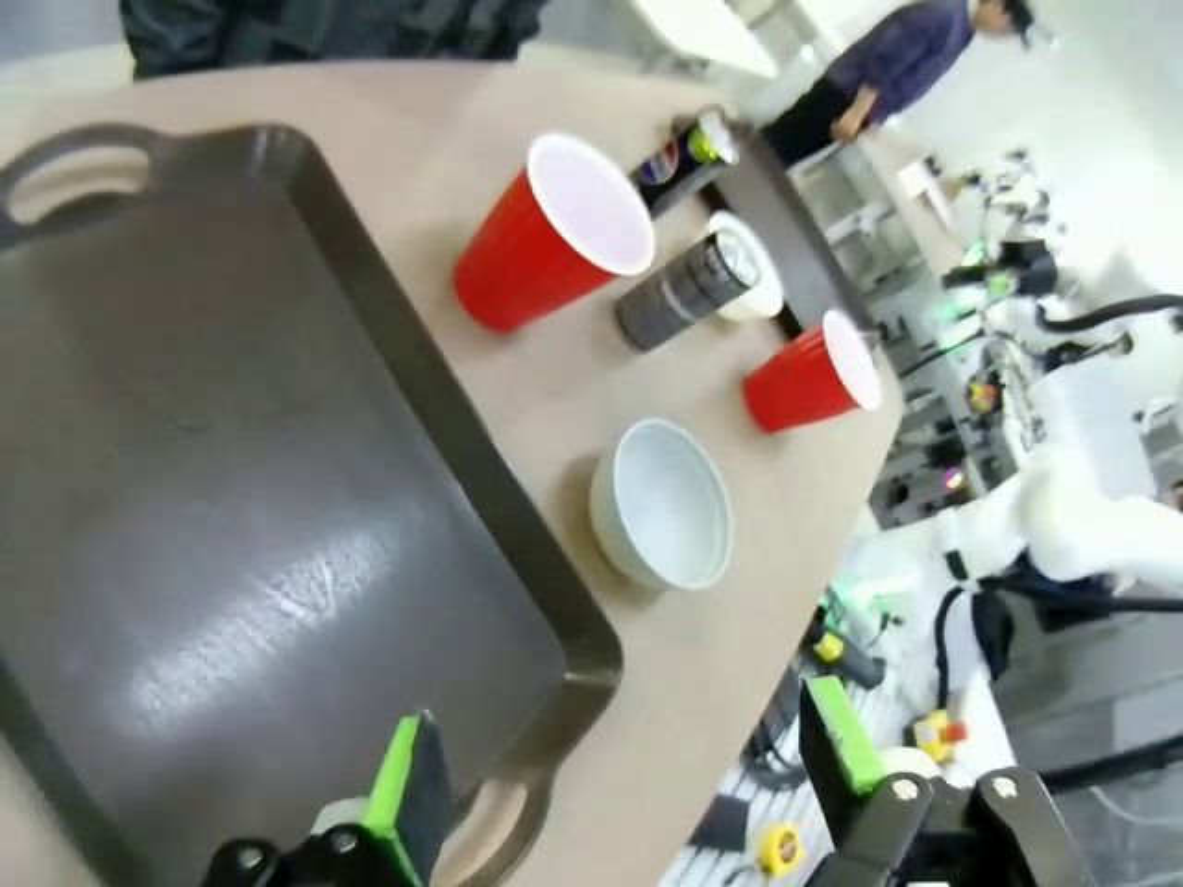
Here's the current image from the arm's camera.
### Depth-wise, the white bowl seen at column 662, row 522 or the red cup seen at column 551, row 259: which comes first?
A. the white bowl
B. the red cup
B

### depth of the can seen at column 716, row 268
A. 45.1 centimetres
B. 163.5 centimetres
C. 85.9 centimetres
A

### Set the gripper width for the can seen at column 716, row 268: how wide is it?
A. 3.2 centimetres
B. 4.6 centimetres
B

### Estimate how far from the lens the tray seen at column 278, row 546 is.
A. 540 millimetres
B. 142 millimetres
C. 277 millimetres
C

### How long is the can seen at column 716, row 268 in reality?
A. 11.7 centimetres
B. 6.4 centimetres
A

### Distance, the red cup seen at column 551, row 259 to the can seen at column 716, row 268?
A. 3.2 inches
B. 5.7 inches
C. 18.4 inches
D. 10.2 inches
B

